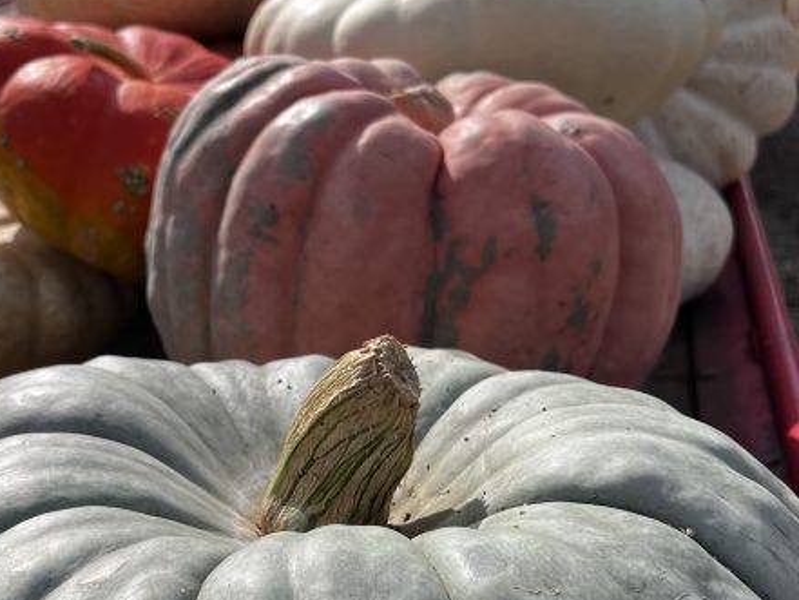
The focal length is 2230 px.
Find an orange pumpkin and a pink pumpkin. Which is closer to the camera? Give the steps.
Orange pumpkin: pixel (67, 125), depth ≈ 160.1 cm
Pink pumpkin: pixel (408, 222), depth ≈ 139.3 cm
Comparison: 139.3 < 160.1
Answer: pink pumpkin
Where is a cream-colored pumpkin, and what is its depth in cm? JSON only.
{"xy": [515, 15], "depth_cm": 168.8}
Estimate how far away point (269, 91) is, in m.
1.448
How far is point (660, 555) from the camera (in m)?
1.056
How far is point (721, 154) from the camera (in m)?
2.006
